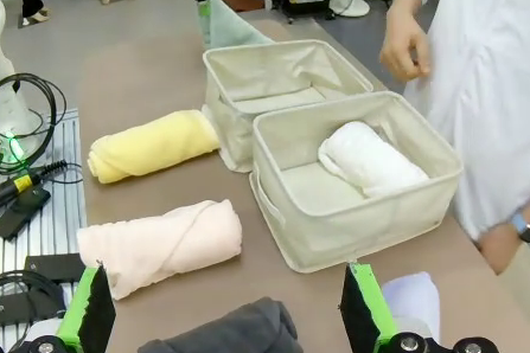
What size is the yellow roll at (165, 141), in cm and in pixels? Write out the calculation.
Real size ~ 22.8 cm
Endpoints: (89, 167), (212, 126)
Size in the image = sqrt((212 - 89)**2 + (167 - 126)**2) = 130 px
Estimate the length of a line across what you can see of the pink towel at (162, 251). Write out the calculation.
Real size ~ 8.5 cm
Endpoints: (155, 217), (168, 276)
Size in the image = sqrt((168 - 155)**2 + (276 - 217)**2) = 60 px
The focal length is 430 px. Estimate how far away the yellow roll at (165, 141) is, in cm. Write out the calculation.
Distance = focal length * real size / size in the image = 430 * 22.8 / 130 = 75.4 cm
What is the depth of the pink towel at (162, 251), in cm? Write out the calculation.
Distance = focal length * real size / size in the image = 430 * 8.5 / 60 = 60.9 cm
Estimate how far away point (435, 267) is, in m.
0.605
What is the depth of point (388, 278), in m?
0.595
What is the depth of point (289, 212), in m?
0.559
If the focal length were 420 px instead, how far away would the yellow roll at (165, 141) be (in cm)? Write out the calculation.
Distance = focal length * real size / size in the image = 420 * 22.8 / 130 = 73.7 cm
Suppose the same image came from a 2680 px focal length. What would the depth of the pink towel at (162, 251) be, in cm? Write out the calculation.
Distance = focal length * real size / size in the image = 2680 * 8.5 / 60 = 379.7 cm
